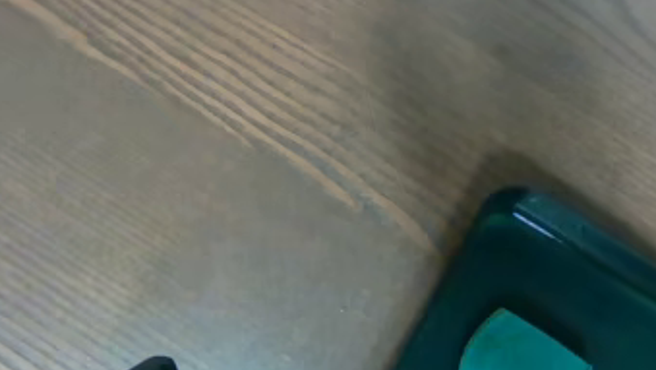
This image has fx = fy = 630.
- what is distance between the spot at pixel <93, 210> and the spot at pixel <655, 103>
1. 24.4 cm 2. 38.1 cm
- 2
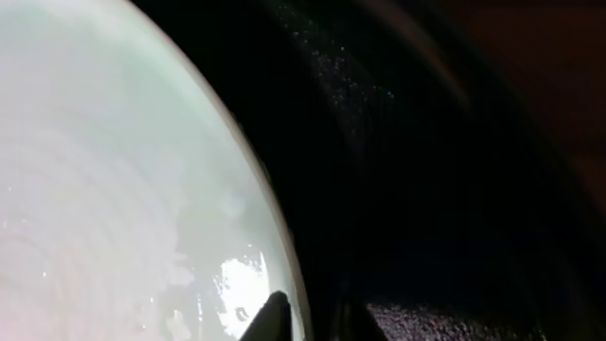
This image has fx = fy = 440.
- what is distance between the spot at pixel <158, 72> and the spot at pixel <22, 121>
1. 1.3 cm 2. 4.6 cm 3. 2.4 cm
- 2
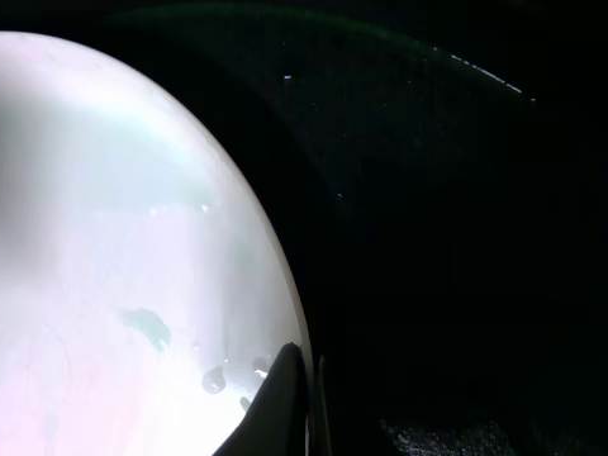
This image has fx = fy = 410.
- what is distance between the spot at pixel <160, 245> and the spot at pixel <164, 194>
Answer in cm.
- 1.4 cm.
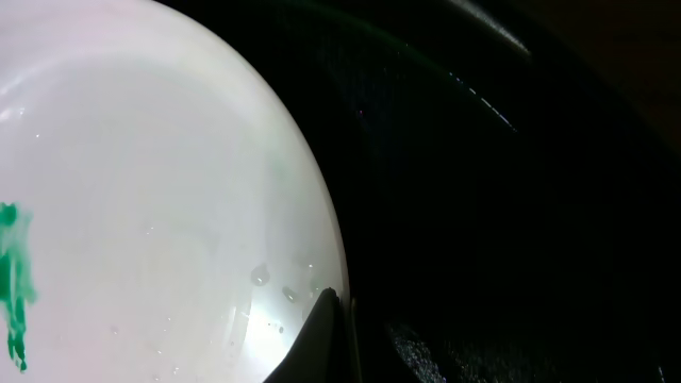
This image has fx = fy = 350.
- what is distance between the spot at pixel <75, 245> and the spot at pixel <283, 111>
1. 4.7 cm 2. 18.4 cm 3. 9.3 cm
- 3
